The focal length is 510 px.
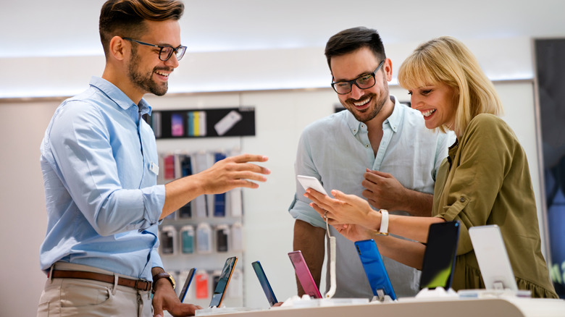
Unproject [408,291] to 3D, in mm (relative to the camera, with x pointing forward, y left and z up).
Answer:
(2449, -610, -642)

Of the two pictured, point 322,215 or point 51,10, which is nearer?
point 322,215

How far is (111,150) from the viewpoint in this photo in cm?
182

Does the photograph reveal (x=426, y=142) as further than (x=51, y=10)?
No

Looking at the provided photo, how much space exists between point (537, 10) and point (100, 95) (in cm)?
465

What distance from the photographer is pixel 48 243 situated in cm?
175

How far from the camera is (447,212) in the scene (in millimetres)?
1692

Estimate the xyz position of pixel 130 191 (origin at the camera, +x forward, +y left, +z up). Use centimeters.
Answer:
(167, 50, -11)

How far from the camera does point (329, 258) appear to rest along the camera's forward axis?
222cm

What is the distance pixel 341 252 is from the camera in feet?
8.46

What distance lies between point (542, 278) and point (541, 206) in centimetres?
396

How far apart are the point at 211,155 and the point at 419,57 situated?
11.0ft

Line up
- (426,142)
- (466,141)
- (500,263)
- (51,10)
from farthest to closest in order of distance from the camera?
(51,10) > (426,142) > (466,141) > (500,263)

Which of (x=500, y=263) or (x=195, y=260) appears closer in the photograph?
(x=500, y=263)

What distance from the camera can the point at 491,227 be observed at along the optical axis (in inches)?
53.6

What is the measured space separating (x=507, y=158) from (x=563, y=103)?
4.13 metres

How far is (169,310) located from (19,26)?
14.0ft

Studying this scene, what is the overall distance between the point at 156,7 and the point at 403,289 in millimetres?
1702

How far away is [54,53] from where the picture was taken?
17.8ft

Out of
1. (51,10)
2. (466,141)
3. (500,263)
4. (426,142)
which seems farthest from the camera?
(51,10)

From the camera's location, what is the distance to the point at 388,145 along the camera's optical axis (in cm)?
258

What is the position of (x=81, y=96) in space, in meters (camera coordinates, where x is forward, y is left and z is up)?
(1.90, 0.75, 0.23)

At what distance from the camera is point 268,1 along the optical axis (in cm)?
480
